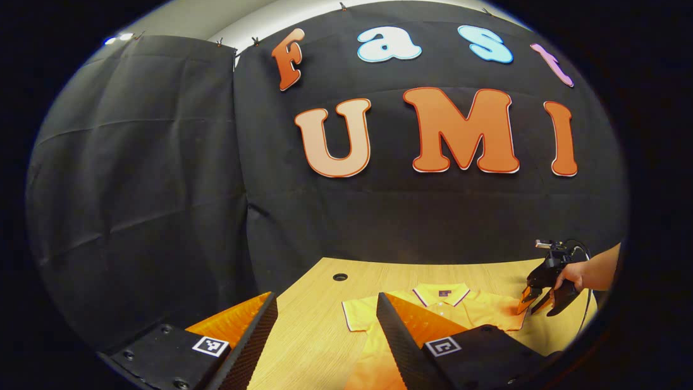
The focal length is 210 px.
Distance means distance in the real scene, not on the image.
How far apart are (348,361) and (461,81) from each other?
92.8 centimetres

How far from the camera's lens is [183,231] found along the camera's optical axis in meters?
0.513

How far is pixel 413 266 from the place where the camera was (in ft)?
2.314

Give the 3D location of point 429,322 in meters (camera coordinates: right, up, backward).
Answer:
(0.052, -0.084, -0.091)

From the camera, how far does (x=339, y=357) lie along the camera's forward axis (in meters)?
0.307

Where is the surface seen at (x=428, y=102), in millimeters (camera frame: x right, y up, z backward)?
(271, 342, -555)

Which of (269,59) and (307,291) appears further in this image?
(269,59)

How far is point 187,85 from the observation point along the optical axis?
1.590 feet

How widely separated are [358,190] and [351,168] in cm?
9.4

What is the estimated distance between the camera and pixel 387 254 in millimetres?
765

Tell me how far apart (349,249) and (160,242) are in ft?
2.391

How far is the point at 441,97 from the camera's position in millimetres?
534

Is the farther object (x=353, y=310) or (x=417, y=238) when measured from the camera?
(x=417, y=238)

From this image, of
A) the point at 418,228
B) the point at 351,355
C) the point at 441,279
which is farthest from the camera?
the point at 418,228

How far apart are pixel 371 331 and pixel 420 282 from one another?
274mm

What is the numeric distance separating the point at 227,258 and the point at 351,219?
53.5cm

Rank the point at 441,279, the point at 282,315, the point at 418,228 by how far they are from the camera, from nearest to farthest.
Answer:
1. the point at 282,315
2. the point at 441,279
3. the point at 418,228

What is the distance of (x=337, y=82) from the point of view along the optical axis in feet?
2.132

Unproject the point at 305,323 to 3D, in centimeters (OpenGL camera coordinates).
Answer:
(-10.2, -39.1, -43.6)

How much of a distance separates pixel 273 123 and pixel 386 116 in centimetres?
46.0

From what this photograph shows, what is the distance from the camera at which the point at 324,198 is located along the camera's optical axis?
795 millimetres

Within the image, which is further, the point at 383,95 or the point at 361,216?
the point at 361,216

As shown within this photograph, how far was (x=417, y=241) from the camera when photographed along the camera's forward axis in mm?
700
